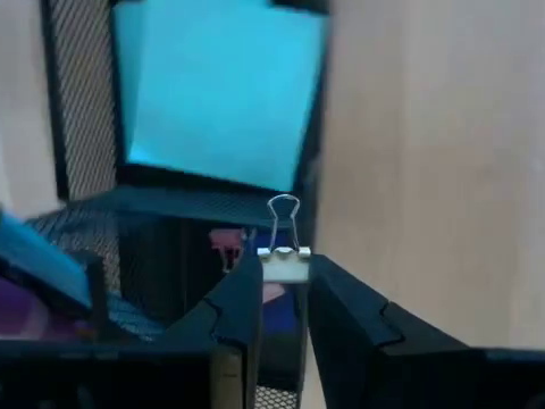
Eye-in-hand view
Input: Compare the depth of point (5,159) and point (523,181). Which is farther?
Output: Point (5,159).
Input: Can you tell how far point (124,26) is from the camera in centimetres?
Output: Approx. 17.0 cm.
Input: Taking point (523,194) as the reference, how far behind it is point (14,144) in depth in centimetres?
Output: Approx. 3.2 cm.
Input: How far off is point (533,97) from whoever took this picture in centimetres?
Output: Approx. 16.2 cm.
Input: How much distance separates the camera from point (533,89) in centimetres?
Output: Approx. 16.2 cm.
